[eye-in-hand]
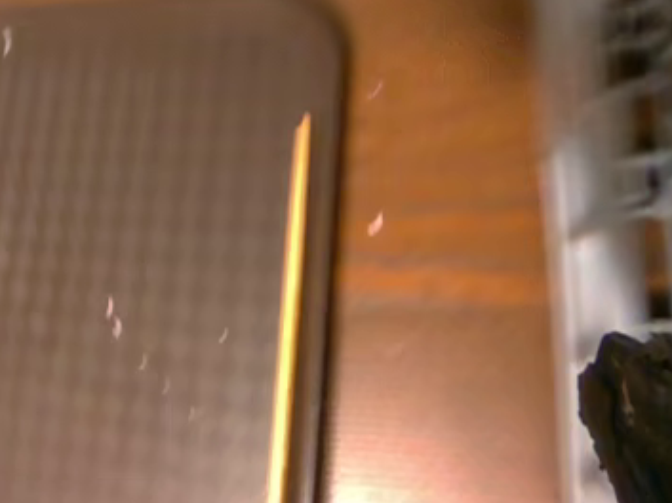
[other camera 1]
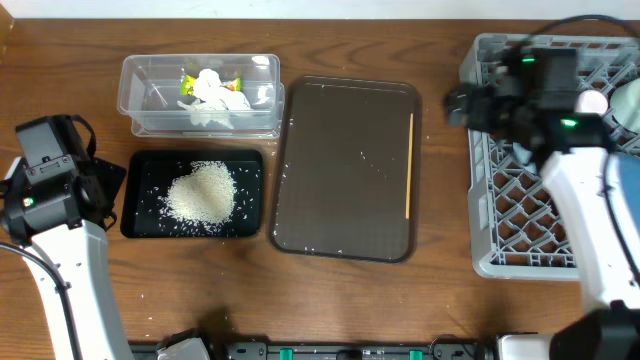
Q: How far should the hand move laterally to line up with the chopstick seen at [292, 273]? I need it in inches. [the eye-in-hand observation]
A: right 0.3 inches
